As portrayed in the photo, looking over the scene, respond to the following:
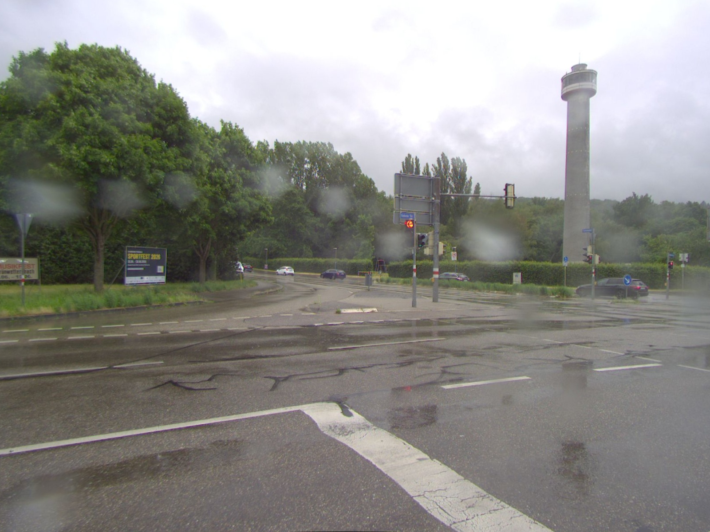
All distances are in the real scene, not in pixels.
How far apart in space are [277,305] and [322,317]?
363cm

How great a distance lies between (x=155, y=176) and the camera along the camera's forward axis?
772 inches

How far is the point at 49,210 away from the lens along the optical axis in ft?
72.5

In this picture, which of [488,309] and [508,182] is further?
[508,182]

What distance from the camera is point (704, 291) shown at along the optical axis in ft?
115

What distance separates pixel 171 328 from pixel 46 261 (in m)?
32.4

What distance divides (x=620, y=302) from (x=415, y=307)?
657 inches

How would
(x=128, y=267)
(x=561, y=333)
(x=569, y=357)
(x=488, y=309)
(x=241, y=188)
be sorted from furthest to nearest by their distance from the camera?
(x=241, y=188)
(x=128, y=267)
(x=488, y=309)
(x=561, y=333)
(x=569, y=357)

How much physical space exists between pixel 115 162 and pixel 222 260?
29.0 meters

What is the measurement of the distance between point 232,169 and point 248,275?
409 inches

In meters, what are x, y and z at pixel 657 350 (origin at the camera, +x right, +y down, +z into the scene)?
(5.63, 1.51, 8.24)

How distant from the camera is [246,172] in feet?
98.8

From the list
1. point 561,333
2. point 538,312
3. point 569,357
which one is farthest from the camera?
point 538,312

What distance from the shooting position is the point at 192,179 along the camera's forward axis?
22549 mm

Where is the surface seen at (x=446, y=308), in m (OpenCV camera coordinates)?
(3.48, 1.57, 16.77)

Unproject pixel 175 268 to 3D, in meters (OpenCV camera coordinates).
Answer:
(-17.01, 0.21, 40.94)

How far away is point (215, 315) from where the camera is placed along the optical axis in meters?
13.0

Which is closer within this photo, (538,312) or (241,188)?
(538,312)

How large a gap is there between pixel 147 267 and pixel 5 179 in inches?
348

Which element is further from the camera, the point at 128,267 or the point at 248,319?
the point at 128,267

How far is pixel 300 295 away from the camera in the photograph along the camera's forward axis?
21414 millimetres

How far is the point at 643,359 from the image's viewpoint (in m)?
7.34

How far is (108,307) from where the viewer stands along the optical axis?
49.6ft
